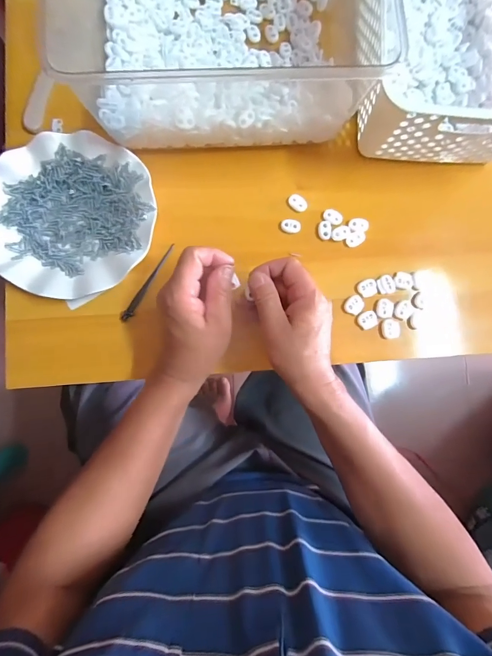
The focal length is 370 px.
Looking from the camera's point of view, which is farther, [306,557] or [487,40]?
[487,40]

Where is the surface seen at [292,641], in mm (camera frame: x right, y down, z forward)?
(28, 189, 225)

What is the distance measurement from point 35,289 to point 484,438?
1.026 meters

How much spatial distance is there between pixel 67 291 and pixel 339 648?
14.86 inches

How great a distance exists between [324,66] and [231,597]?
53.5 centimetres

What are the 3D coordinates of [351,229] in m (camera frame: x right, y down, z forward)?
(0.125, -0.117, 0.432)

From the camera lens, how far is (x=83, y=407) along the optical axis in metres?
0.472

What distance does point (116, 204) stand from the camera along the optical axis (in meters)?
0.409

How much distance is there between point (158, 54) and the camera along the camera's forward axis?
1.370ft

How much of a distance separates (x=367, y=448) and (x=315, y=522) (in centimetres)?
8.8

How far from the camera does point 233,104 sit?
39.9 centimetres

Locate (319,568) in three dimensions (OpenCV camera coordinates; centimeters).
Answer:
(5.7, 18.6, 28.8)

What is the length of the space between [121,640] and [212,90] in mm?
497

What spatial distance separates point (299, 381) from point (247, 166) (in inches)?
10.58

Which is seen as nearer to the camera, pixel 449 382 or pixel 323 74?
pixel 323 74

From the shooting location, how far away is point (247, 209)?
18.17 inches

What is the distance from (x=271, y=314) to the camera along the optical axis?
1.133 ft

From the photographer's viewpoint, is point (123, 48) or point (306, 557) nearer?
point (306, 557)

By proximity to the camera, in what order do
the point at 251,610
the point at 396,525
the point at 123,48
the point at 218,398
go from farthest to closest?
the point at 218,398 → the point at 123,48 → the point at 396,525 → the point at 251,610

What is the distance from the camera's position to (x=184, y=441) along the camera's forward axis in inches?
19.16

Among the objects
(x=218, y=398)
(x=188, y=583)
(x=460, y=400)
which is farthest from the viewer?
(x=460, y=400)

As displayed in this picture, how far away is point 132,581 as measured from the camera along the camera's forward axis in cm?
28.5

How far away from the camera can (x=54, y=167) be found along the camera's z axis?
40.7cm
